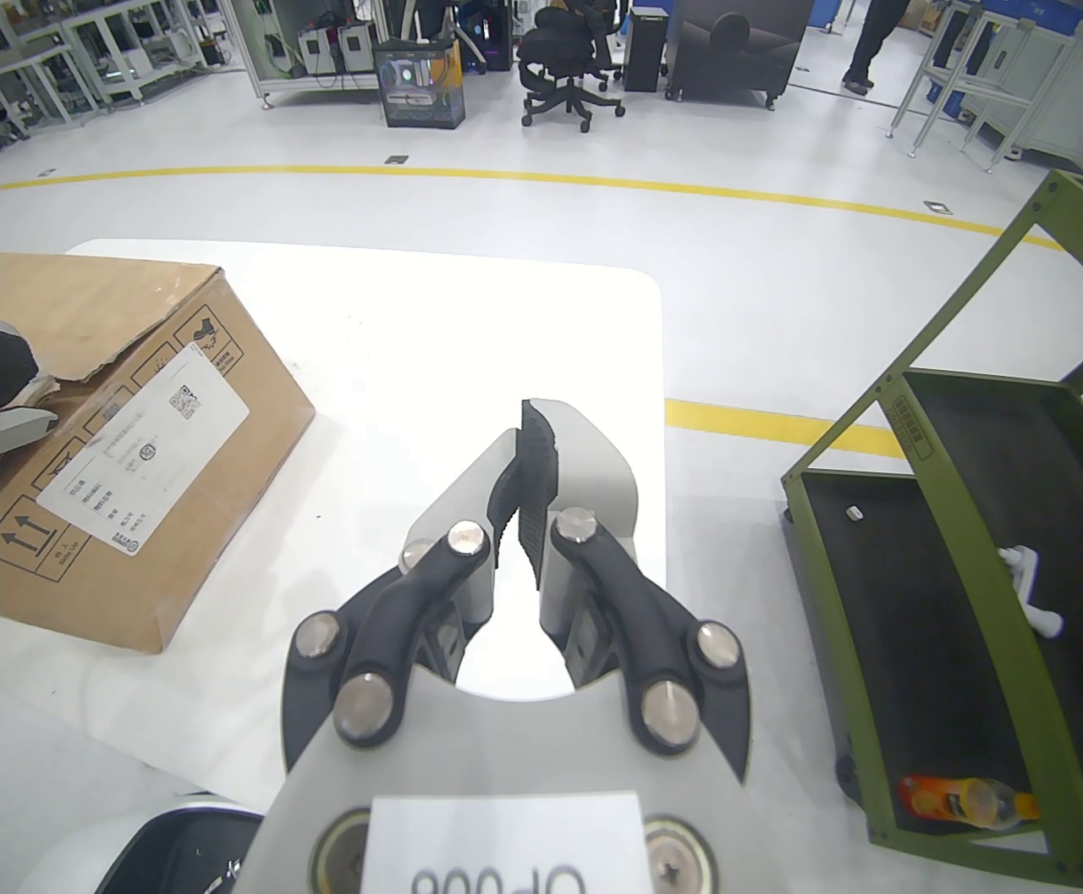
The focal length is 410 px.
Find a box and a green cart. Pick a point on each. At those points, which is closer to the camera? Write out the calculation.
Box: at (144, 405), depth ≈ 25.1 cm
Green cart: at (931, 475), depth ≈ 54.5 cm
Compare the depths: 25.1 < 54.5
Closer: box
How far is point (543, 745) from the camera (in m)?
0.058
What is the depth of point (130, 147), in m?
2.608
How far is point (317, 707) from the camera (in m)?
0.065
